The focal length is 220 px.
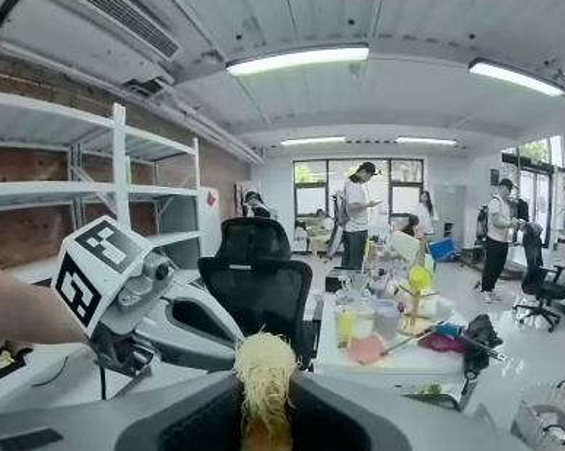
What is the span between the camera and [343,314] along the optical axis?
0.650 m

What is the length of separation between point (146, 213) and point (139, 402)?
2.457 metres

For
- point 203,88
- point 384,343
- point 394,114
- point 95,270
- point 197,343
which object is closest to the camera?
point 95,270

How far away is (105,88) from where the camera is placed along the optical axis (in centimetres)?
152.2

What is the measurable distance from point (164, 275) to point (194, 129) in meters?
3.185

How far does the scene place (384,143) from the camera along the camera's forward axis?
4.674 m

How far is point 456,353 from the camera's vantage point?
0.506 metres

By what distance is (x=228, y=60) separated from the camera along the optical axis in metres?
1.782

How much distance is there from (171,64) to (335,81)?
1.892 meters

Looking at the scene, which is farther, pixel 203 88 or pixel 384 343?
pixel 203 88

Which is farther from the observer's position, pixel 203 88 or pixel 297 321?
pixel 203 88

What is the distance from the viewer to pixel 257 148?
4.867m

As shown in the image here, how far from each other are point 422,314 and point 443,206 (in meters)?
4.932

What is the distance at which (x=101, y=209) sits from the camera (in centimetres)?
154.5

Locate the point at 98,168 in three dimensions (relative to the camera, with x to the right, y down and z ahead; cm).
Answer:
(-155.0, -54.4, 154.9)

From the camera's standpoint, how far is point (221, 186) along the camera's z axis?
387.4cm

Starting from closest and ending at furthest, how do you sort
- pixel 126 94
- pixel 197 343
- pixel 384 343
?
pixel 197 343 < pixel 384 343 < pixel 126 94

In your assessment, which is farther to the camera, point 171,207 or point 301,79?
point 301,79

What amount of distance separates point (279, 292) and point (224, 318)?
672 mm

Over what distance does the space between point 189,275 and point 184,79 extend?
203.2cm

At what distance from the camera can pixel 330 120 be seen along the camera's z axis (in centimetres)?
354.3

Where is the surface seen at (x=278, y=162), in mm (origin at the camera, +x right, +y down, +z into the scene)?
(-89, -1376, 4831)

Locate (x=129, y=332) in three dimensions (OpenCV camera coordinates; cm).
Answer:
(-12.4, 8.2, 14.1)
